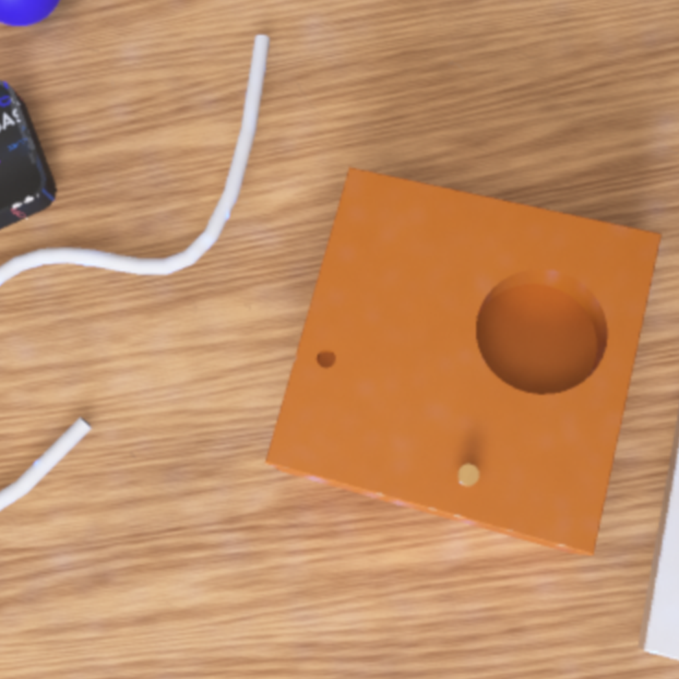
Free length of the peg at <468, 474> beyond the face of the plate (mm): 6
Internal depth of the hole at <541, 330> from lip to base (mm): 18
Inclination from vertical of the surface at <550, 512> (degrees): 90
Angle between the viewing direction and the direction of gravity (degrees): 13
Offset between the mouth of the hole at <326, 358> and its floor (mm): 4
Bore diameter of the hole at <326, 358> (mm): 6
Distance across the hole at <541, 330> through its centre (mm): 42
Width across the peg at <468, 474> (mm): 6
